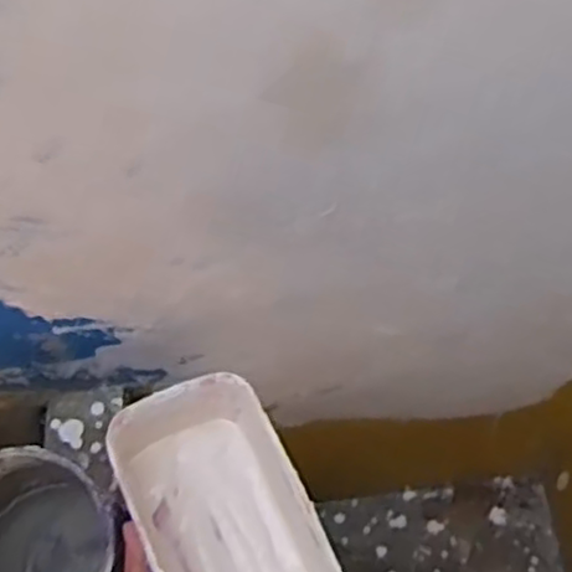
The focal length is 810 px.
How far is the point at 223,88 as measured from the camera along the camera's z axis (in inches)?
20.09

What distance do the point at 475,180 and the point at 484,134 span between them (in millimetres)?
58

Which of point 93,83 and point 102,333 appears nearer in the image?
point 93,83

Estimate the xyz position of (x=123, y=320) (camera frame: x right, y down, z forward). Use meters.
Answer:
(-0.165, 0.035, 0.833)

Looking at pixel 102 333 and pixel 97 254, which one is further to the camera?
pixel 102 333

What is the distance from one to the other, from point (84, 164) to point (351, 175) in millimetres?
195

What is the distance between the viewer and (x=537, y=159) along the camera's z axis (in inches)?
26.69

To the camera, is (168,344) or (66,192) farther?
(168,344)

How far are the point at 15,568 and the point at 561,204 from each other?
66.3cm

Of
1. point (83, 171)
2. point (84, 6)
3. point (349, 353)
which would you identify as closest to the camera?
point (84, 6)

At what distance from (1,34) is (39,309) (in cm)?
36.9

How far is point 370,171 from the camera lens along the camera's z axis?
61.1 cm

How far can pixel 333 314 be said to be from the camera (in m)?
0.850

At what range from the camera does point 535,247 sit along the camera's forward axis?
80.1 centimetres

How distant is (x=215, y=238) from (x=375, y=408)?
0.529m

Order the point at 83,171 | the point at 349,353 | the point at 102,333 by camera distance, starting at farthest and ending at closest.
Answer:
1. the point at 349,353
2. the point at 102,333
3. the point at 83,171

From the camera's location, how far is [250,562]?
1.956 ft

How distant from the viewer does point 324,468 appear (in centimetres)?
161.6

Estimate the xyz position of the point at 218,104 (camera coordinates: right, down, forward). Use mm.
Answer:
(-43, -118, 525)

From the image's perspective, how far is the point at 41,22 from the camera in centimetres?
44.9

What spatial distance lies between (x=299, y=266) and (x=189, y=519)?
250mm

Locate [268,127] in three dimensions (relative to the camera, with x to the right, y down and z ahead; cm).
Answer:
(-1.2, -10.8, 54.9)

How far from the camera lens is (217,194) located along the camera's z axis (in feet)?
2.052
